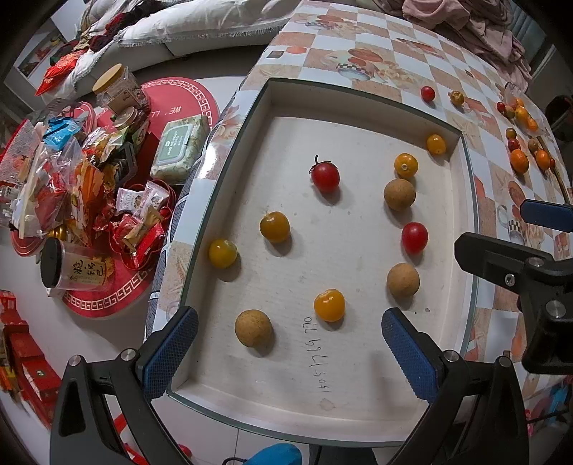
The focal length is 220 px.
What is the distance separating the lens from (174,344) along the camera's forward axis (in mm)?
79

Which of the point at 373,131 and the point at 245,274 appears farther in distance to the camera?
the point at 373,131

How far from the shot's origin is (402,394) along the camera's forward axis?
13.7cm

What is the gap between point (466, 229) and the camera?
14.9cm

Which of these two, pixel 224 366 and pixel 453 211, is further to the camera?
pixel 453 211

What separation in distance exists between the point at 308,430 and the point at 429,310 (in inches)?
5.33

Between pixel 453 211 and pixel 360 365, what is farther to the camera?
pixel 453 211

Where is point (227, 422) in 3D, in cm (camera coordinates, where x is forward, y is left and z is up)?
(11.2, 4.3, -12.4)

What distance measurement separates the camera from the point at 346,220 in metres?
0.170

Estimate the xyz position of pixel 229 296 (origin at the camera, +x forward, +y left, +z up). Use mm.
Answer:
(162, 46, -40)

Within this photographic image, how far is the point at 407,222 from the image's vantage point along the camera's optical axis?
16.8cm

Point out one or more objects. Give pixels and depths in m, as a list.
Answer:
- shallow white tray (358, 411): 0.136 m
- stemmed red cherry tomato (325, 176): 0.159 m
- red round mat (193, 97): 0.465 m

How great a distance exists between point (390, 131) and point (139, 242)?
427 millimetres

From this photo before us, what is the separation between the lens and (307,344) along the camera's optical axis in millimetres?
151

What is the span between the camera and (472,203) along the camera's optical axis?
14.1 cm

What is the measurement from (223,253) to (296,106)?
16.8 centimetres

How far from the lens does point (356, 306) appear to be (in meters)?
0.155

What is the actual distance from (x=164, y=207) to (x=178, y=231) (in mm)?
218
